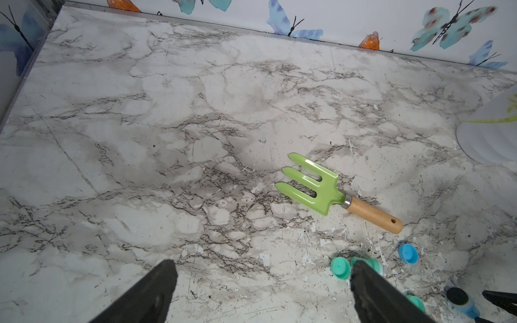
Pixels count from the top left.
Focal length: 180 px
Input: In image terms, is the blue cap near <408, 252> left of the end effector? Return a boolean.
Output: False
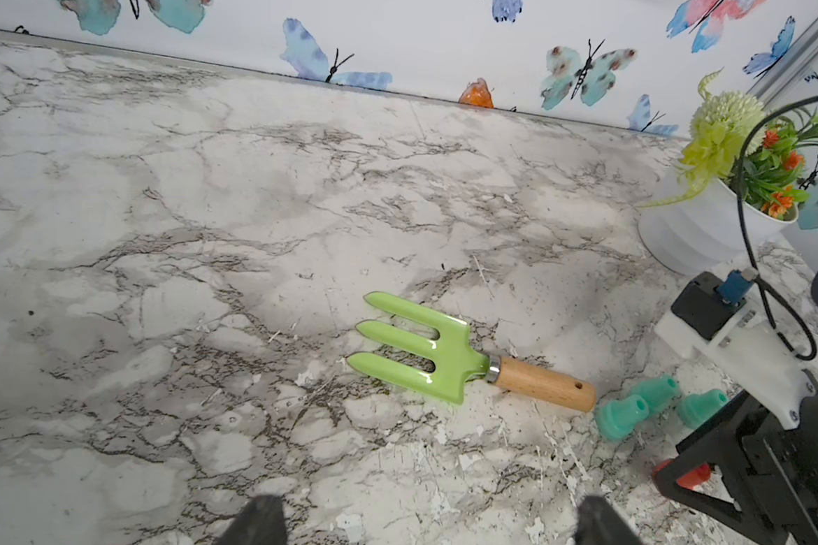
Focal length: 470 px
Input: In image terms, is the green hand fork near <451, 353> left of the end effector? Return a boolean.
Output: False
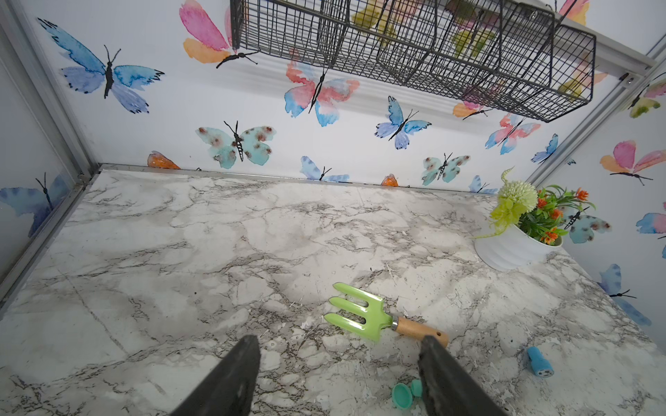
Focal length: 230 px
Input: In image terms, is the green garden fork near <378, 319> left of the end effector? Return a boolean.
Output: False
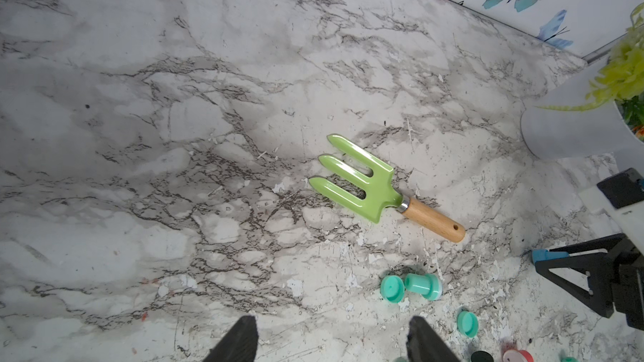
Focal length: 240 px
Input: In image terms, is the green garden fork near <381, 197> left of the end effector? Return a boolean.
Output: False
